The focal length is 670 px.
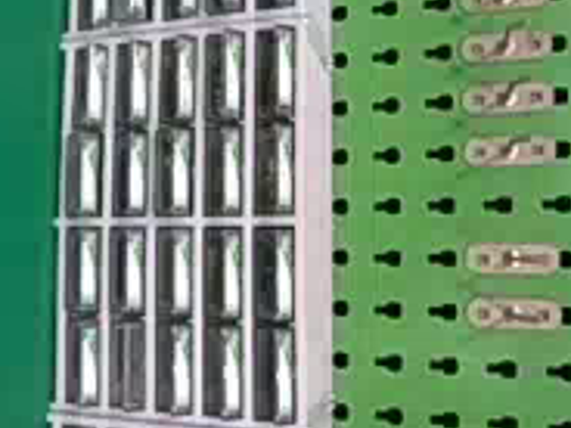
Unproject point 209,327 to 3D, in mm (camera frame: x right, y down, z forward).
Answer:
(-63, 91, 537)

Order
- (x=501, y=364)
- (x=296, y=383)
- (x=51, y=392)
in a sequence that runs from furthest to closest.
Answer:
1. (x=501, y=364)
2. (x=51, y=392)
3. (x=296, y=383)

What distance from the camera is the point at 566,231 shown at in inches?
24.98

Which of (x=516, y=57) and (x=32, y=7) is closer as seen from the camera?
(x=32, y=7)

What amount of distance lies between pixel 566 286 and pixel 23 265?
1.551ft

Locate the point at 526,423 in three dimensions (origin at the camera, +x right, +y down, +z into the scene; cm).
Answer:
(21.0, 18.6, 62.9)

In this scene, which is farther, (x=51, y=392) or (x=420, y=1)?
(x=420, y=1)

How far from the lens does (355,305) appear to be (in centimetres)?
66.7

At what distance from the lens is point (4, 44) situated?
51.2cm

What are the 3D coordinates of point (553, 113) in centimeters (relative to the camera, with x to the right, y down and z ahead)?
(24.2, -9.3, 64.5)

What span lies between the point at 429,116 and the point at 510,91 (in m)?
0.07

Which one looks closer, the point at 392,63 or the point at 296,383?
the point at 296,383

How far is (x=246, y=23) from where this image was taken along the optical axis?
0.55 m

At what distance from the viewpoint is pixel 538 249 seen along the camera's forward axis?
2.091ft

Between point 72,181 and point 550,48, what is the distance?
453 mm

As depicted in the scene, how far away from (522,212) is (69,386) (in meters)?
0.43

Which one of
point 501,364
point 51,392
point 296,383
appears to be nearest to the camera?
point 296,383

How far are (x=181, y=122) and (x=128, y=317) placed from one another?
0.555 feet

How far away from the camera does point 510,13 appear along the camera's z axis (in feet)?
2.16

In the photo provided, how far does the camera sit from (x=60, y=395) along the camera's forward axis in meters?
0.56

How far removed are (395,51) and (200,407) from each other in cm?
39.1

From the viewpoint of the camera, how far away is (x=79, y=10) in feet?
1.92

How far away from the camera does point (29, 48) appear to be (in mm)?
541
